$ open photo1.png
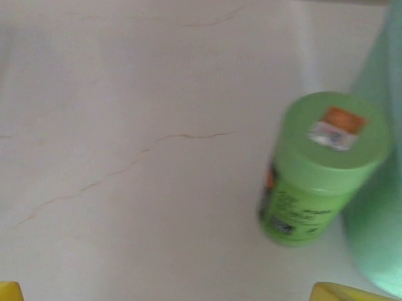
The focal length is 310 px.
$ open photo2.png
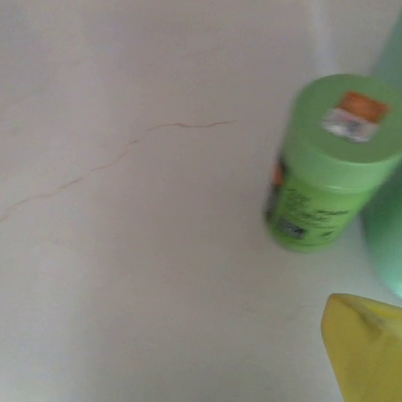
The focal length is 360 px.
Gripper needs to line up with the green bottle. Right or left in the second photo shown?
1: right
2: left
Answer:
1
